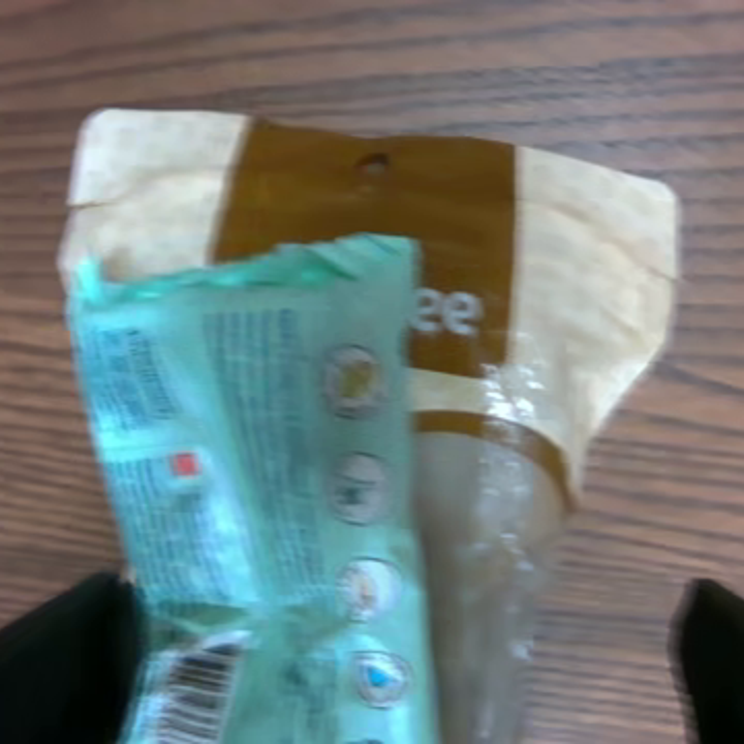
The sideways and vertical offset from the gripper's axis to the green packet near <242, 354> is 2.9cm to the left and 2.0cm up.
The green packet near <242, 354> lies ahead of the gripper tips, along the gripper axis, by 4.3cm.
